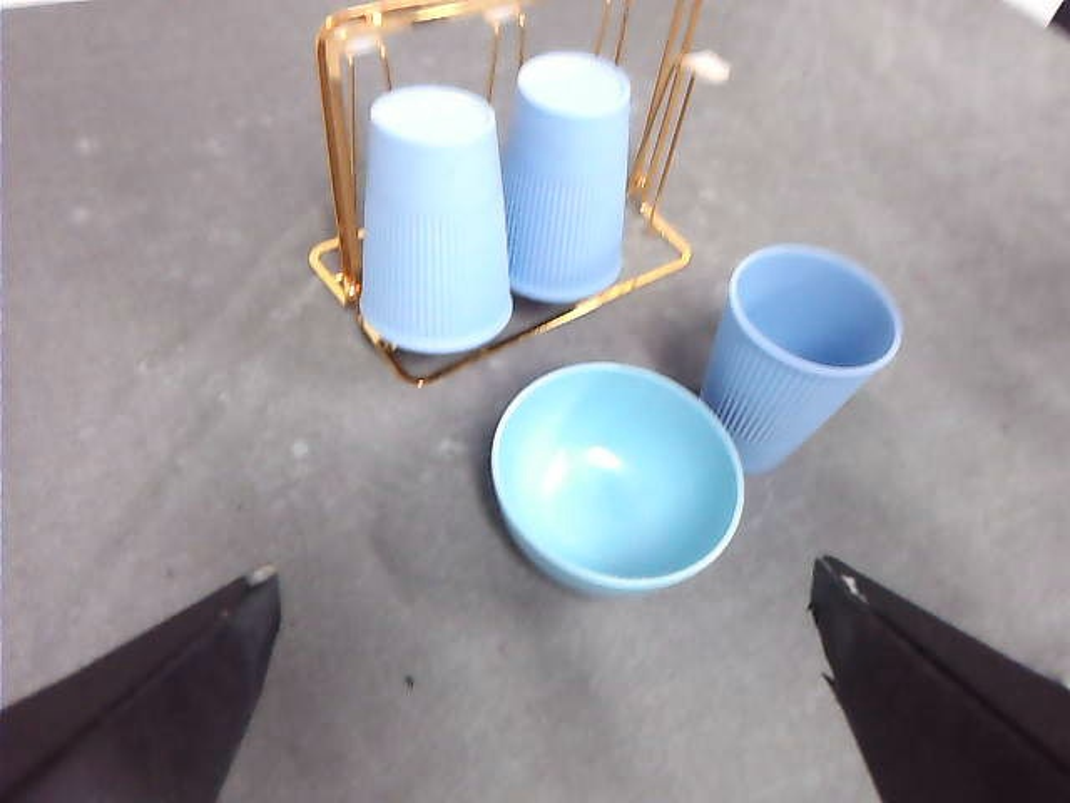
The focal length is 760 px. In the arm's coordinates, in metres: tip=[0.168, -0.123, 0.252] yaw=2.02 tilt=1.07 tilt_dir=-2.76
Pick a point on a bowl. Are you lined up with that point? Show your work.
Bowl: pixel (614, 469)
Going straight down, the gripper lands: below the picture
Gap right in the picture ≈ 0.060 m
Gap up in the picture ≈ 0.179 m
Picture right, in the arm's axes = (cos(yaw), sin(yaw)) = (cos(2.02), sin(2.02)) = (-0.434, 0.901)
Picture up, in the arm's axes = (-sin(yaw), cos(yaw)) = (-0.901, -0.434)
Move = gap right · picture right + gap up · picture up = 0.060 · (-0.434, 0.901) + 0.179 · (-0.901, -0.434) = (-0.187, -0.024) m
Goal = tip + move = (0.168, -0.123) + (-0.187, -0.024) = (-0.019, -0.147) m
Distance to move = √((-0.187)² + (-0.024)²) = 0.189 m
Lined up (within 0.02 m)? 0.189 ≥ 0.02, so no
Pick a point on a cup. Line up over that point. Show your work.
Cup: pixel (437, 296)
Going straight down, the gripper lands: below the picture
Gap right in the picture ≈ -0.039 m
Gap up in the picture ≈ 0.219 m
Picture right, in the arm's axes = (cos(yaw), sin(yaw)) = (cos(2.02), sin(2.02)) = (-0.434, 0.901)
Picture up, in the arm's axes = (-sin(yaw), cos(yaw)) = (-0.901, -0.434)
Move = gap right · picture right + gap up · picture up = -0.039 · (-0.434, 0.901) + 0.219 · (-0.901, -0.434) = (-0.180, -0.130) m
Goal = tip + move = (0.168, -0.123) + (-0.180, -0.130) = (-0.012, -0.253) m
Distance to move = √((-0.180)² + (-0.130)²) = 0.222 m
Lined up to begin with (within 0.02 m)? 0.222 ≥ 0.02, so no
